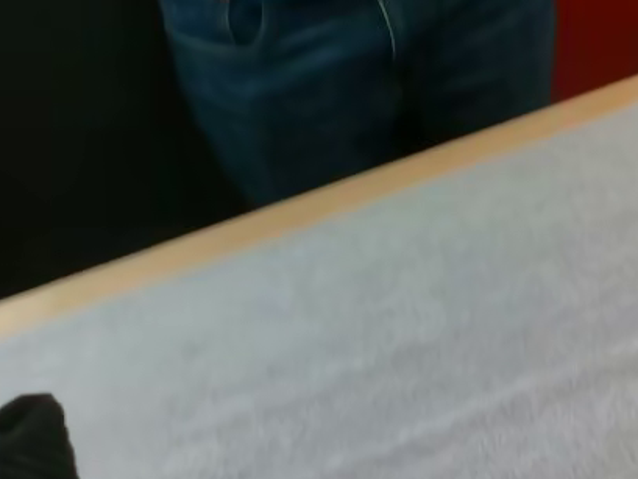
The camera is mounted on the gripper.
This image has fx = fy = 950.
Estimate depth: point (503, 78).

0.820 m

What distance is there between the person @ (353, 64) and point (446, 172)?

0.142 m

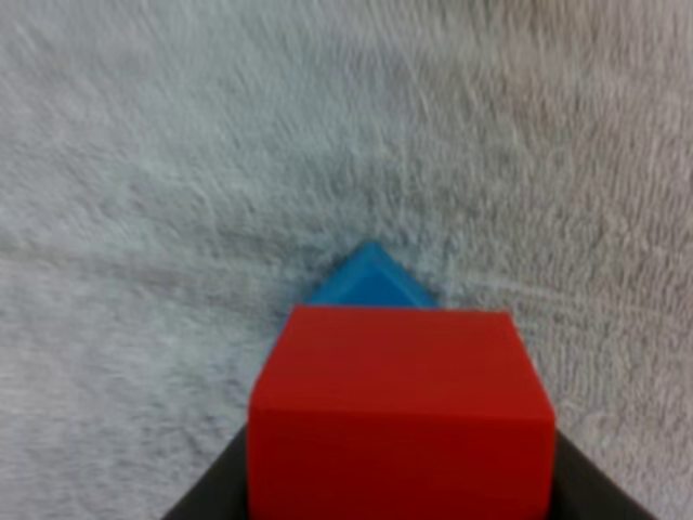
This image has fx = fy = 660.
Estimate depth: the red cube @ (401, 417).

0.079 m

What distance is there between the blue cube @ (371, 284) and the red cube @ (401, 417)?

0.093 m

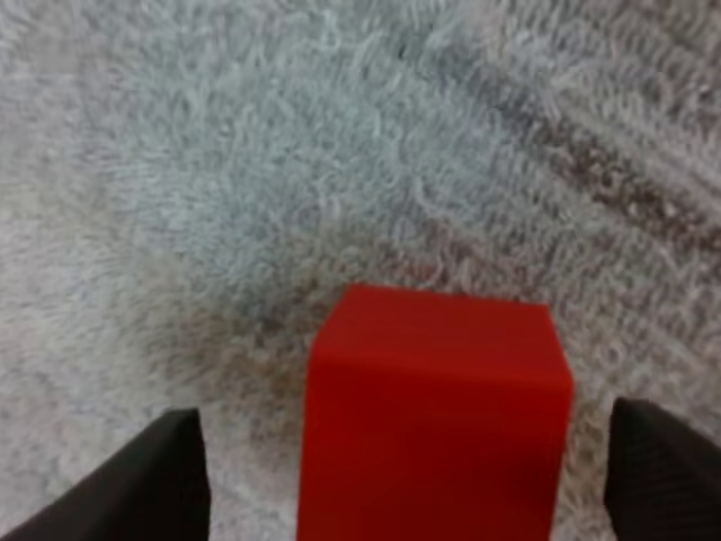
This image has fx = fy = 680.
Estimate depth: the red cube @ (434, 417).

0.101 m

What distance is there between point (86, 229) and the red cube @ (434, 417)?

0.090 m

